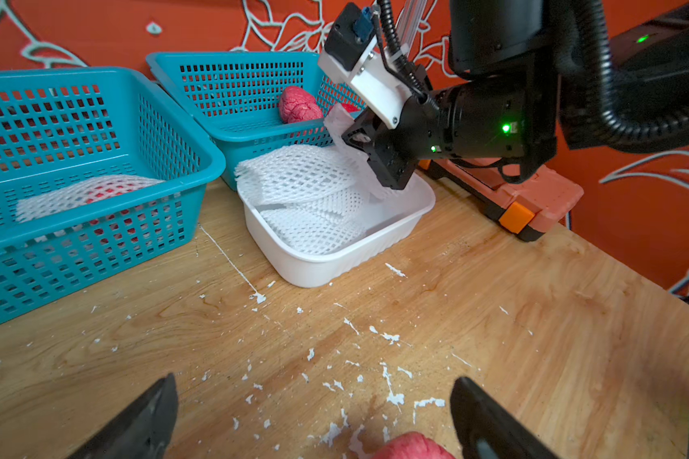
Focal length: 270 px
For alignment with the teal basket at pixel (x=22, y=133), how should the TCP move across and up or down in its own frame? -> left: 34.9 cm, up: 4.3 cm
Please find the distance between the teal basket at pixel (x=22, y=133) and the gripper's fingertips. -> ~44.9 cm
